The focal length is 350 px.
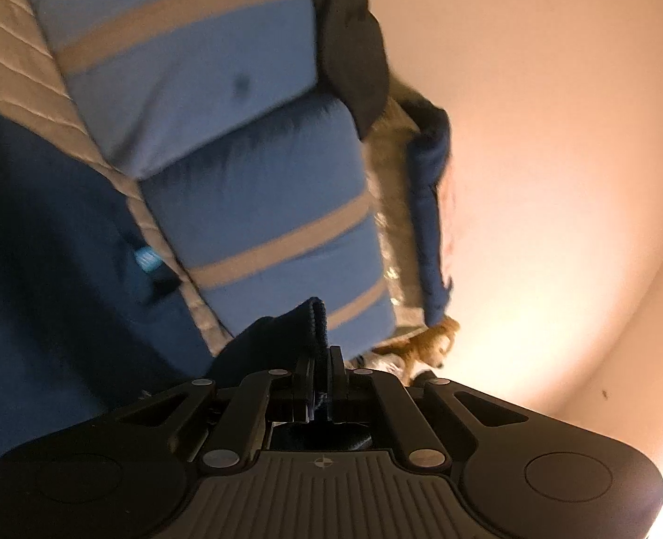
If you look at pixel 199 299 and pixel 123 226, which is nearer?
pixel 123 226

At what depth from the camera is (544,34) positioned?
22.88 inches

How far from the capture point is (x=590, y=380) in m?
2.11

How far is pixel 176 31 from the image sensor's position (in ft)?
0.92

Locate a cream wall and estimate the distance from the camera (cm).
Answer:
(560, 151), 81.3 cm

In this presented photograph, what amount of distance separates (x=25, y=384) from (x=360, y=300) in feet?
1.89

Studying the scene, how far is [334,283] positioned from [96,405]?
1.435 ft

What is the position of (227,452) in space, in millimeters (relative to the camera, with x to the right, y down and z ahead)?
(-20, 36, 60)

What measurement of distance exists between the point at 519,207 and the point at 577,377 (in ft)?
6.40

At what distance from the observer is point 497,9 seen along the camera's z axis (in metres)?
0.55

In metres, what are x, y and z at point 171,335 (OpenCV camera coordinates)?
(-0.214, 0.088, 0.433)

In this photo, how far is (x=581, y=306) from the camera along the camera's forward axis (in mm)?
1382

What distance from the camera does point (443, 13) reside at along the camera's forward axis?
56.6 cm

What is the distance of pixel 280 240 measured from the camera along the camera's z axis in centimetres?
52.4

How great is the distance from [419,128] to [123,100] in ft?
1.62

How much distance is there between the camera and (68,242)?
269 mm

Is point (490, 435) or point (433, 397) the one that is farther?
point (433, 397)

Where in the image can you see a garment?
(302, 333)

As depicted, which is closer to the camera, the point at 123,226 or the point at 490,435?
the point at 490,435
